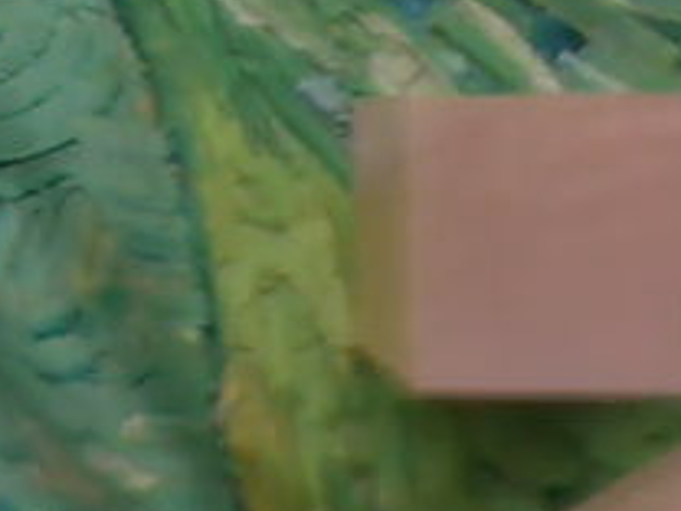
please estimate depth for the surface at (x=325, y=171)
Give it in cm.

Somewhere near 35.0 centimeters.

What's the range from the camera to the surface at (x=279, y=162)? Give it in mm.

It's 349 millimeters away.

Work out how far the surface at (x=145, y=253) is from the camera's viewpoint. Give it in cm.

I'd say 35.0 centimeters.

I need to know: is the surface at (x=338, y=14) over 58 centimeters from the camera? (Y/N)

N

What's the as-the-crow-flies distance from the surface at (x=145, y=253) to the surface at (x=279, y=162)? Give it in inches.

Roughly 1.5 inches in a straight line.

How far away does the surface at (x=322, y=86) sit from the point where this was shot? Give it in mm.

Somewhere near 348 millimeters.

